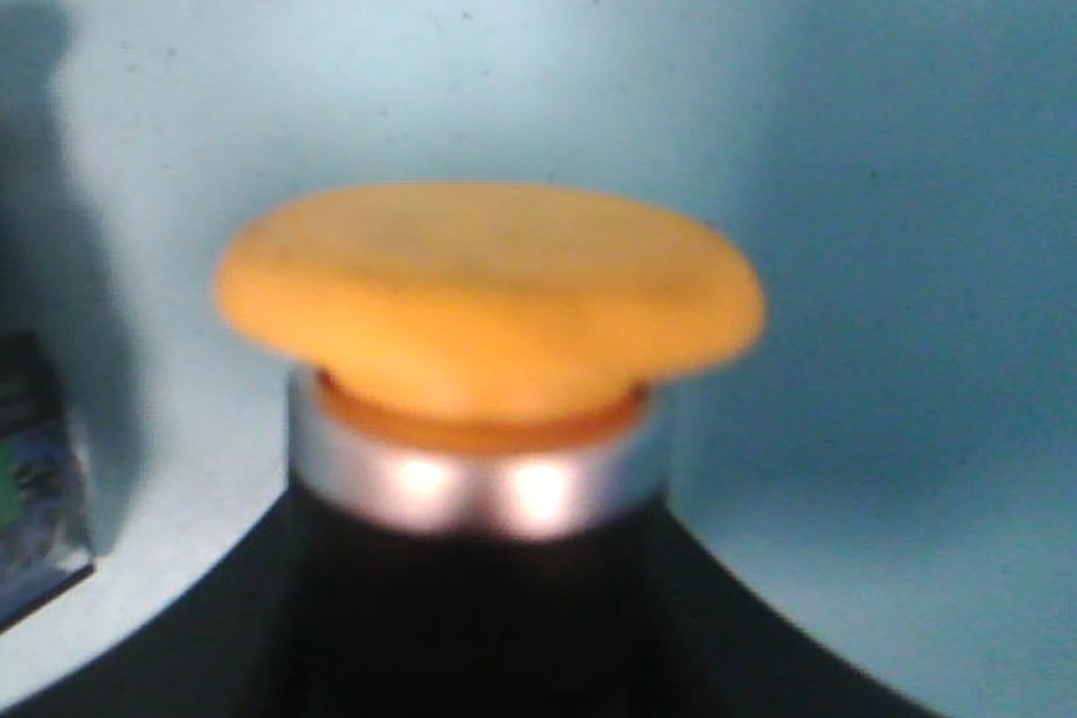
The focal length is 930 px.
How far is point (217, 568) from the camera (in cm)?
8.4
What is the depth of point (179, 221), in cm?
16.0
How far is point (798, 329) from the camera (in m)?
0.150
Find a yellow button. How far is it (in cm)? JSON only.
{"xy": [496, 302], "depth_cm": 8.6}
